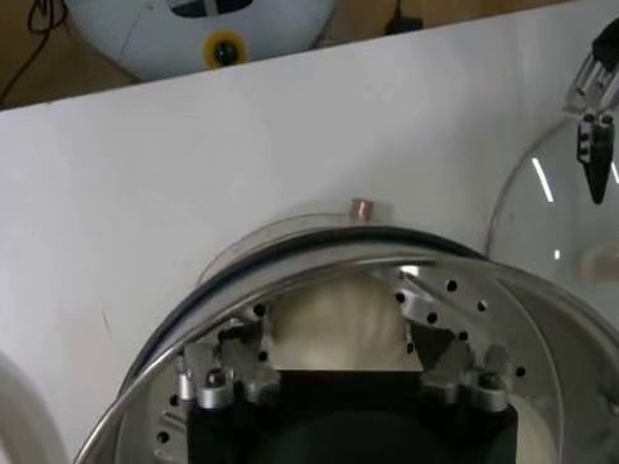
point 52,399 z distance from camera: 37.0 cm
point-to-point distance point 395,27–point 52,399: 101.9 cm
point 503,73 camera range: 39.4 cm
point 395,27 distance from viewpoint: 102.2 cm
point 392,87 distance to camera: 37.9 cm
